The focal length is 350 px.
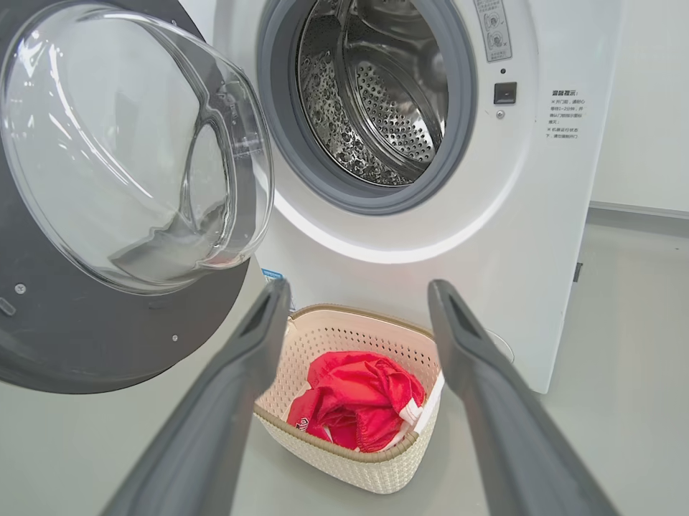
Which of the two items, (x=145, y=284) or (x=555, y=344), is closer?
(x=145, y=284)

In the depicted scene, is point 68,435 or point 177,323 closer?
point 177,323

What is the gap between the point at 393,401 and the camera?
48.7 cm

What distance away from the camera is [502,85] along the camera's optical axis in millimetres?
357

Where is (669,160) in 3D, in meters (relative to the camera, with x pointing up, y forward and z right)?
(0.229, 0.802, 0.758)

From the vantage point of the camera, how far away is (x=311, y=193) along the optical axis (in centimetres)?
60.6

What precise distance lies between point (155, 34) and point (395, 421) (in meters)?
0.529

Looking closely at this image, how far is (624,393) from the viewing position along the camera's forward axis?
1.807ft

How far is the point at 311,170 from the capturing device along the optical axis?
58.1 centimetres

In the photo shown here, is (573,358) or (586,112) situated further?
(573,358)

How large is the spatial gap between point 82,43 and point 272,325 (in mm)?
334

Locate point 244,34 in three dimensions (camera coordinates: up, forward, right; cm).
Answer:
(30.7, 47.3, -13.8)

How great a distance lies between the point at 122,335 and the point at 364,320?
1.242 feet

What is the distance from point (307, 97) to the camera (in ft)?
1.800

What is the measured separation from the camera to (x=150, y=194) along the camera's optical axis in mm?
314

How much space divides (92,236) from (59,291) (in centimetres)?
5.1

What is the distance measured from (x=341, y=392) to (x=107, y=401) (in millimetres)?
539

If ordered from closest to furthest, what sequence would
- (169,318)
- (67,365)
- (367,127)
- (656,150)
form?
(67,365) < (169,318) < (367,127) < (656,150)

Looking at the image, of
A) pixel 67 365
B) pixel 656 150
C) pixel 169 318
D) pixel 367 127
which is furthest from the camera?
pixel 656 150

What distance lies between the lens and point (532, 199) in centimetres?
38.8

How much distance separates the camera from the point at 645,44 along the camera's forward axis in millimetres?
710

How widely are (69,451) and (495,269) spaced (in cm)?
79.4

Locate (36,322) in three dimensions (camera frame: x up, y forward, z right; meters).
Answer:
(-0.050, 0.267, -0.243)
